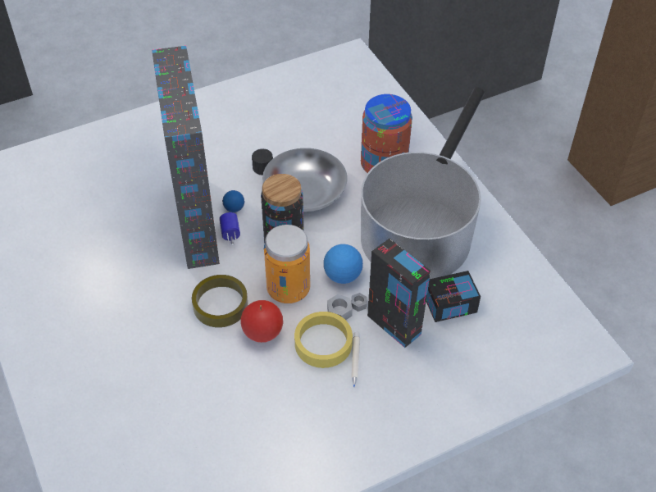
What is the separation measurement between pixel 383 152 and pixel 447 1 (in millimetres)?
1261

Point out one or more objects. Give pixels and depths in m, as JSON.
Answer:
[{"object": "box", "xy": [398, 292], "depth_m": 1.410}]

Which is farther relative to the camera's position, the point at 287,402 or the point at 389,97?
the point at 389,97

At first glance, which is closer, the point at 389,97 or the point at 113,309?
the point at 113,309

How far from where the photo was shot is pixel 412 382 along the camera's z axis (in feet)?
4.76

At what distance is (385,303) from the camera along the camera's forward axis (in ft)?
4.79

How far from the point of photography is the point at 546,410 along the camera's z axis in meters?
1.45

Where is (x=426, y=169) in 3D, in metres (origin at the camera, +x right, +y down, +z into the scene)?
(0.174, -0.135, 1.641)

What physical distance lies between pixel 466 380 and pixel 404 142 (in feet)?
1.51

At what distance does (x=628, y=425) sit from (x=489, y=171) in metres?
0.94

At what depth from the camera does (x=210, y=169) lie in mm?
1748

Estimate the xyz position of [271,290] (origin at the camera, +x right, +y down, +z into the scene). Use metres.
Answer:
(-0.094, 0.074, 1.535)

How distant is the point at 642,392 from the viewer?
2.45 m

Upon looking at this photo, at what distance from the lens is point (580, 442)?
235.9cm

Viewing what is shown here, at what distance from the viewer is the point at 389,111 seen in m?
1.65

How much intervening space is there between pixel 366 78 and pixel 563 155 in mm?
1302

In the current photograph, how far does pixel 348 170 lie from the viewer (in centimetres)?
174.9

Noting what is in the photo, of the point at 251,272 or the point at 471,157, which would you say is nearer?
the point at 251,272
